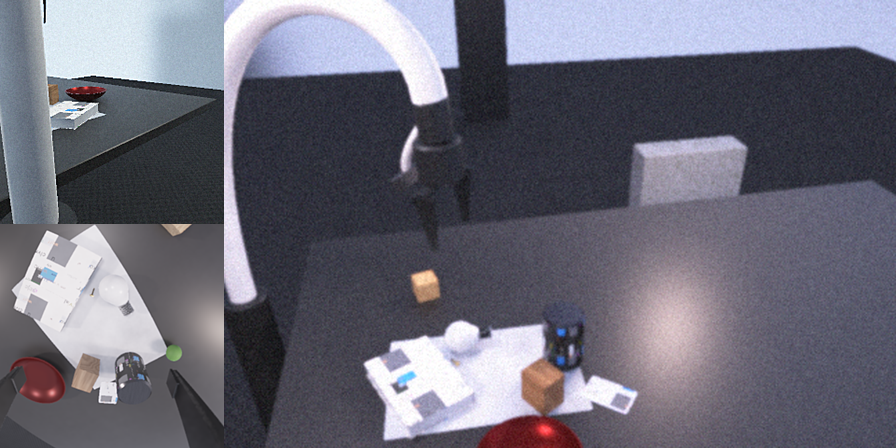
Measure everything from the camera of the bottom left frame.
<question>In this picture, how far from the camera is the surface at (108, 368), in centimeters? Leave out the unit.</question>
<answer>42.1</answer>
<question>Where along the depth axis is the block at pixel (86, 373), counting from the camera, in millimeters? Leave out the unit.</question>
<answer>345</answer>
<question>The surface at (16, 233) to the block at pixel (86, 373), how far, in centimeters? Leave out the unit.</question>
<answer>35.0</answer>
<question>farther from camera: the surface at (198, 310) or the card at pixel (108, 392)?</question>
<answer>card at pixel (108, 392)</answer>
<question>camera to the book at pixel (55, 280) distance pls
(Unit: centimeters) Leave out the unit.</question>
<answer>29.6</answer>
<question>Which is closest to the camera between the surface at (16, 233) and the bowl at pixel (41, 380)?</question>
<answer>surface at (16, 233)</answer>
